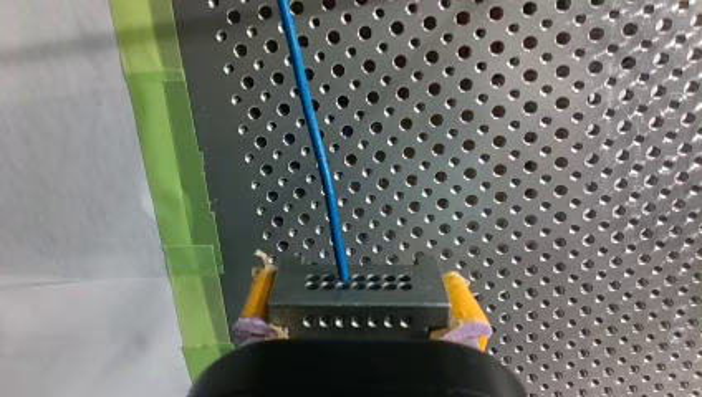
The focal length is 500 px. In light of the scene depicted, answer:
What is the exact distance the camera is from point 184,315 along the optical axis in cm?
38.1

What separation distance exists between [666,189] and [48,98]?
16.08 inches

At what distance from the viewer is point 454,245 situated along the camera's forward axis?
34.9 cm

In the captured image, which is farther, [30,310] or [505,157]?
[30,310]

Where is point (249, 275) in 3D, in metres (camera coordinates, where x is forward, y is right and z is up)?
(0.366, -0.076, -0.046)

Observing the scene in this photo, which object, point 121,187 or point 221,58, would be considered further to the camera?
point 121,187

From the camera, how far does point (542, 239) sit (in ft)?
1.128

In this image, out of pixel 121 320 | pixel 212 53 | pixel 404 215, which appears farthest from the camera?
pixel 121 320

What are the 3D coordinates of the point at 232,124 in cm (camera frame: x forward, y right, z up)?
(32.5, -7.8, 5.7)

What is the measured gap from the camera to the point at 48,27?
0.309 meters

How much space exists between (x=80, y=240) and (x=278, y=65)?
197mm

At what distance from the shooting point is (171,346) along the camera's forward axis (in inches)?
15.54

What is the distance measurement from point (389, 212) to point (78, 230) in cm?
22.5

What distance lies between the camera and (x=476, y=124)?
317 millimetres

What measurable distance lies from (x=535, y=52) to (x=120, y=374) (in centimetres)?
39.2

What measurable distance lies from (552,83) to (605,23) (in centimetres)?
4.3

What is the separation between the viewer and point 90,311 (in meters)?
0.387

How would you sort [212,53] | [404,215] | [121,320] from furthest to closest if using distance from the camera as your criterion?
[121,320] → [404,215] → [212,53]

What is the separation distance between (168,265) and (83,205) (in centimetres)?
7.1

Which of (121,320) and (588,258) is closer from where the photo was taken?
(588,258)

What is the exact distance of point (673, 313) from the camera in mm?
359

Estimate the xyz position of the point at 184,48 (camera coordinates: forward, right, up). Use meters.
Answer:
(0.308, -0.104, 0.101)

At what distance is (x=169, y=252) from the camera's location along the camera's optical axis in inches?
14.24
